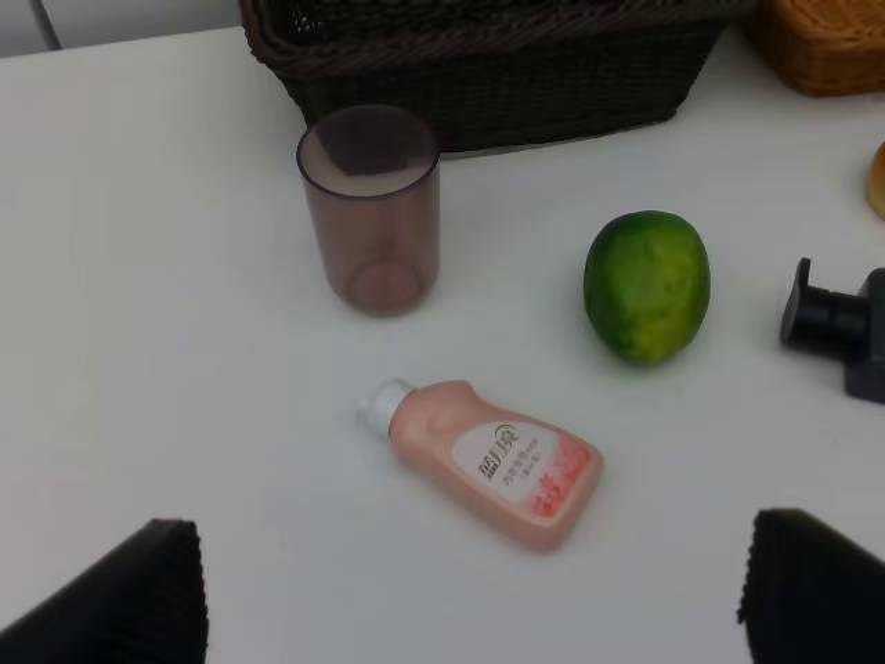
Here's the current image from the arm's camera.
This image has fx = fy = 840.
Q: If a tape measure were stretched from the pink soap bottle at (517, 471) to the mauve cup at (369, 158), which way would it unroll in the image, left or right?
A: Left.
Q: For someone facing the lens head-on, which arm, right or left, could reach the green fruit at (646, 273) without crossing their body?
A: Left.
Q: The gripper is over the mauve cup at (369, 158) and must go to the pink soap bottle at (517, 471). Which way across the image should it move, left or right?
A: Right.
Q: With y measured upward from the image's bottom edge, which of the mauve cup at (369, 158) or the pink soap bottle at (517, 471) comes first when sorting by y ascending?
A: The pink soap bottle.
